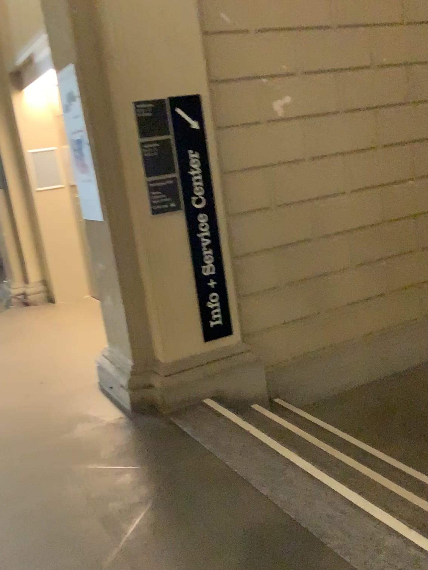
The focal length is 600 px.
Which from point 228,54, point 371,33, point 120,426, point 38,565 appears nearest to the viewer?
point 38,565

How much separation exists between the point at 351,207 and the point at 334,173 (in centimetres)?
30

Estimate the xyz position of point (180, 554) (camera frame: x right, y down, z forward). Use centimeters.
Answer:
(-13, 102, 231)

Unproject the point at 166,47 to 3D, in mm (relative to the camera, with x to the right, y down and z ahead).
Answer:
(-272, -1353, 3443)

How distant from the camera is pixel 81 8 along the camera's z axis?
3345 millimetres

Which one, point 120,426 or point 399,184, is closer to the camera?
point 120,426

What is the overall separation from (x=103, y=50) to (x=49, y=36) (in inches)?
23.0

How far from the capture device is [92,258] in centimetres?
391

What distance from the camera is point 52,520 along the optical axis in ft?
8.73

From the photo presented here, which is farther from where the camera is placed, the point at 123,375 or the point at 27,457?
the point at 123,375

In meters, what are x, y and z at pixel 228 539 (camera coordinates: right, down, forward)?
(0.06, 0.99, 2.35)

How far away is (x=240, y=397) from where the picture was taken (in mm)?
3819

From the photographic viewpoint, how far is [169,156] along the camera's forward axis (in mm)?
3573

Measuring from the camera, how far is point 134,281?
142 inches

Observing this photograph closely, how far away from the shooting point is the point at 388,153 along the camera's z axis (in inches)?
180

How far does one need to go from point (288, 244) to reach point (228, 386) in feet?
3.62

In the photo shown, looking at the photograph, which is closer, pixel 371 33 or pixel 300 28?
pixel 300 28

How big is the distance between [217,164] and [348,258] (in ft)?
4.27

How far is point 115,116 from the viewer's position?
3.41 meters

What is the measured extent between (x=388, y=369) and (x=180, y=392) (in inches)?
73.9

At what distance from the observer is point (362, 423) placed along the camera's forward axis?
3.93 m

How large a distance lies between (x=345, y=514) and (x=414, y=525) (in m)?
0.26

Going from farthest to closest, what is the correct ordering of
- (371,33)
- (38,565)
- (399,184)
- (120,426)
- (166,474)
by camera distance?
(399,184)
(371,33)
(120,426)
(166,474)
(38,565)
